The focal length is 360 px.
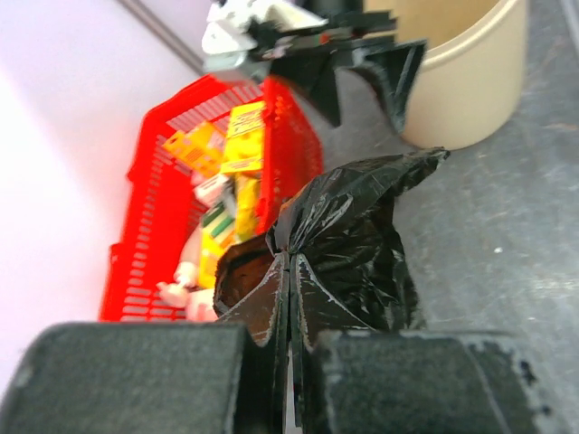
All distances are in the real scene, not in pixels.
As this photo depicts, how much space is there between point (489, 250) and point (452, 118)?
197 millimetres

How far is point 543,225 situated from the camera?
487 millimetres

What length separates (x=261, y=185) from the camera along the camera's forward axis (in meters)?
0.47

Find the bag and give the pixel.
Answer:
(348, 244)

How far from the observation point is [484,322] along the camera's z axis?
48.3cm

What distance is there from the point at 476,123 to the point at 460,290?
0.25m

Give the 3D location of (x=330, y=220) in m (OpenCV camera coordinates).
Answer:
(0.017, 0.001, 0.170)

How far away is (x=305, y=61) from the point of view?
1.047 ft

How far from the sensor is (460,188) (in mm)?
567

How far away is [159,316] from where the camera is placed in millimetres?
620

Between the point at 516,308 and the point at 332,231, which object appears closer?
the point at 332,231

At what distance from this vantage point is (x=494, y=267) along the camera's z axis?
50.1 centimetres

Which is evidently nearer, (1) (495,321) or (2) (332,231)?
(2) (332,231)

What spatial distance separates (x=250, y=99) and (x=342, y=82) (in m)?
0.24

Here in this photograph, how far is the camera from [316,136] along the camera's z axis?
0.72 meters

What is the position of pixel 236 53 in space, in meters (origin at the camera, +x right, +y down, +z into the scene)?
(-0.036, -0.101, 0.218)

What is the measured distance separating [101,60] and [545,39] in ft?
2.58

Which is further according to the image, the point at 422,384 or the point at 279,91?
the point at 279,91
